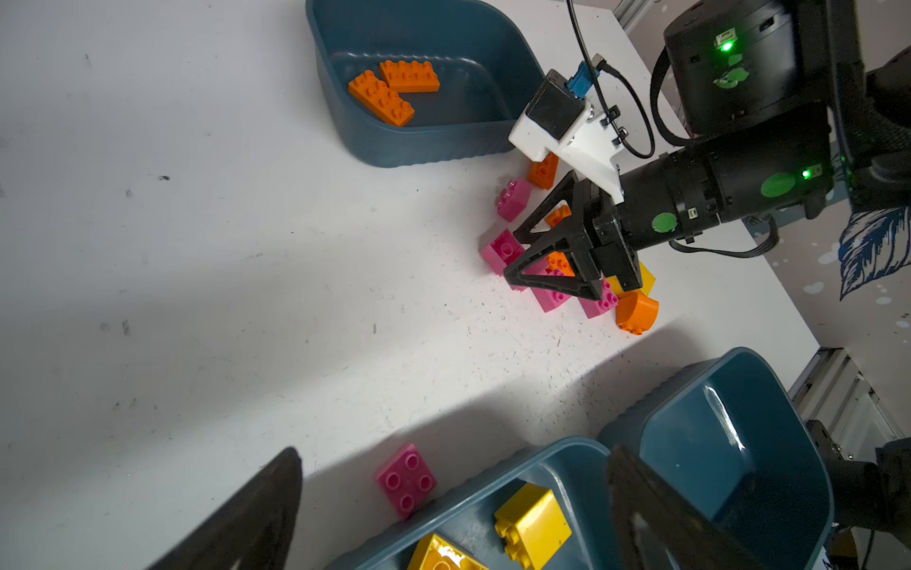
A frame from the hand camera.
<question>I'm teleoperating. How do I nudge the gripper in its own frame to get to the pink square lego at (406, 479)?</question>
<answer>left by 1.2in, then down by 5.0in, then forward by 3.1in</answer>
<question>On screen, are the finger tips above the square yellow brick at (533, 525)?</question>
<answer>yes</answer>
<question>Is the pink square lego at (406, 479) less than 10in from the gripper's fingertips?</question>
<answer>yes</answer>
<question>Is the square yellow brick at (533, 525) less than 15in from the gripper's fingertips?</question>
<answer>yes</answer>
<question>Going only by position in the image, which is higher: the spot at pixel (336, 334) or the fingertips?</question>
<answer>the spot at pixel (336, 334)</answer>
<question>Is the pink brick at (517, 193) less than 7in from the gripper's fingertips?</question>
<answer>no</answer>
